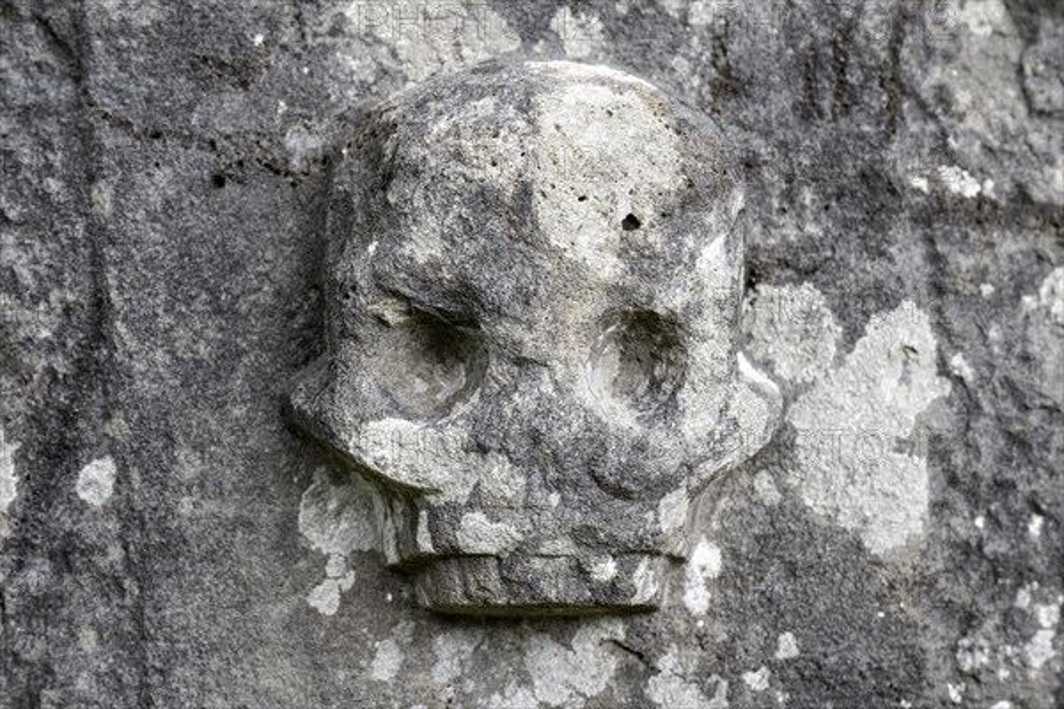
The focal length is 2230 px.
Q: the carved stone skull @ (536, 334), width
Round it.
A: I'd estimate 0.20 meters.
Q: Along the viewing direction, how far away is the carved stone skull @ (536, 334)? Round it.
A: 0.81 meters from the camera.
